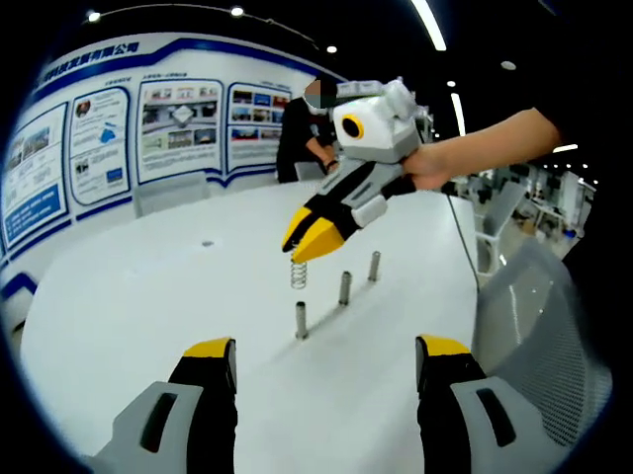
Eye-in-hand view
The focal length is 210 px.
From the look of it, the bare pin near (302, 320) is 241 millimeters from the camera.
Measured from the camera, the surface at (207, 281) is 351 millimeters away.
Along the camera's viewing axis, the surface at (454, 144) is 192 millimeters out.
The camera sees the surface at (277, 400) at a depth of 171 millimeters.
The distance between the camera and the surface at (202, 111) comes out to 1605 millimeters.
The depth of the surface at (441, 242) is 565 millimeters.
